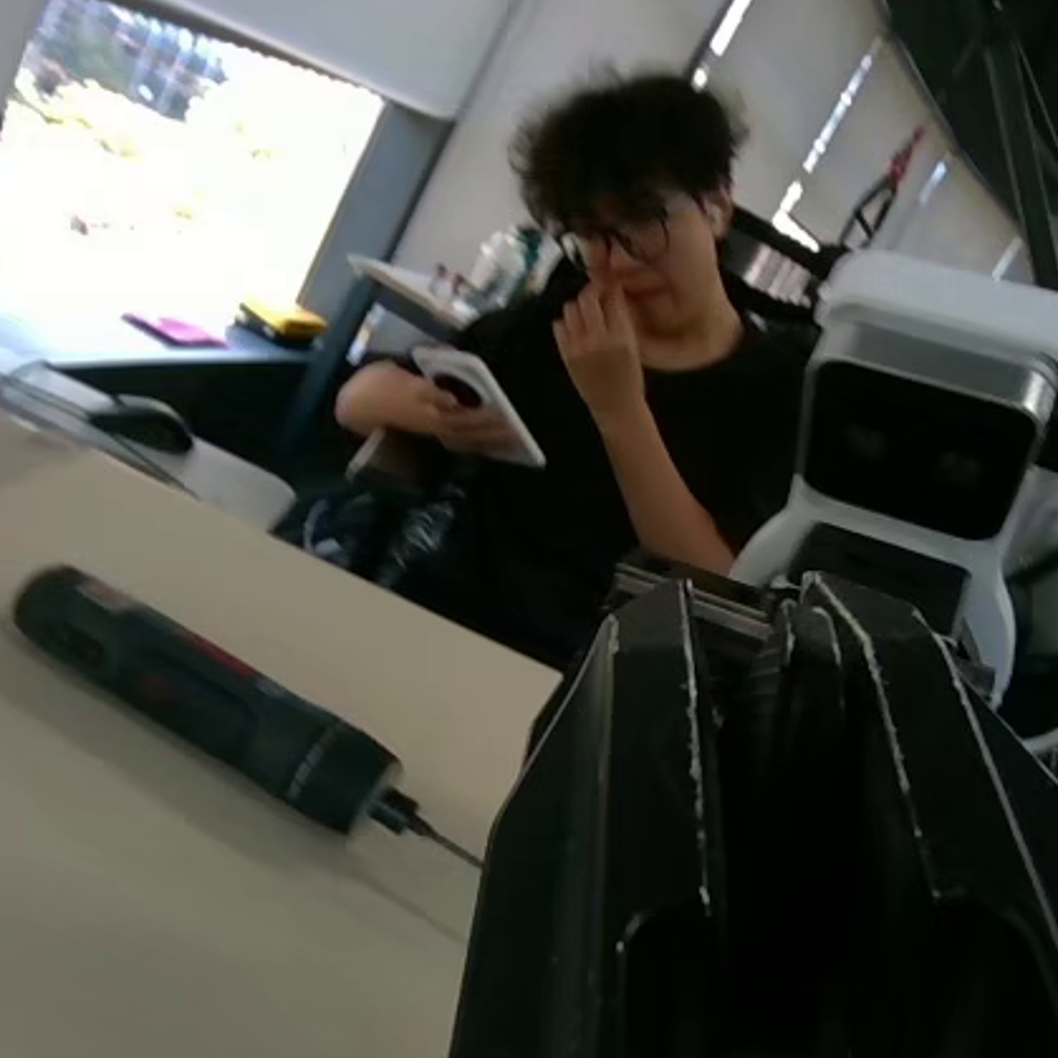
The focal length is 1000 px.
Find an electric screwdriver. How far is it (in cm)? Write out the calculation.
Position in the image: (203, 690)
Endpoints: (226, 764), (275, 684)
Apparent size = sqrt((275 - 226)^2 + (764 - 684)^2) = 94 px
Physical size ≈ 3.5 cm
Depth = focal length * physical size / apparent size = 1000 * 3.5 / 94 = 37.2 cm
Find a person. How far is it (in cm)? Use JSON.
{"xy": [642, 352], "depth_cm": 107.4}
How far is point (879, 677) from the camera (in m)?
0.071
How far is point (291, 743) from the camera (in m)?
0.385
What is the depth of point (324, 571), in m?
0.622
